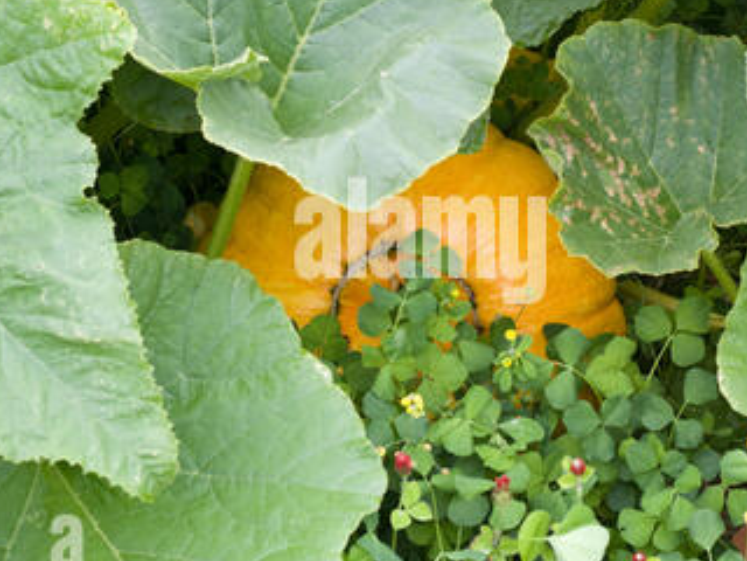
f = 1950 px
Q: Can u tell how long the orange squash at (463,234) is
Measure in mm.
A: about 262 mm
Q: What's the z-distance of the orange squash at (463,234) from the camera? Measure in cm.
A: about 133.0 cm
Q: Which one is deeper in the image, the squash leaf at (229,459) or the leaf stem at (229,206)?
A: the leaf stem
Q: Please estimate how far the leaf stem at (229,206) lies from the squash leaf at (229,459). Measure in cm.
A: about 23.4 cm
